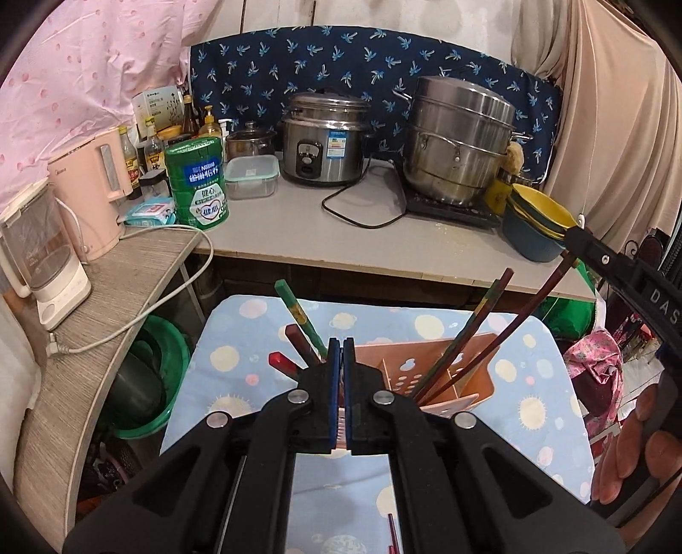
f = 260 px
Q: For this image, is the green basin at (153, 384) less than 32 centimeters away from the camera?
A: No.
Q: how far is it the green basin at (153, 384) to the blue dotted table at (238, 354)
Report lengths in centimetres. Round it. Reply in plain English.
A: The Euclidean distance from the green basin at (153, 384) to the blue dotted table at (238, 354) measures 34 centimeters.
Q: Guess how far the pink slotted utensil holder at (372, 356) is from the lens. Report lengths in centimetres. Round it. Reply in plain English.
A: From the viewpoint of this photo, the pink slotted utensil holder at (372, 356) is 24 centimeters away.
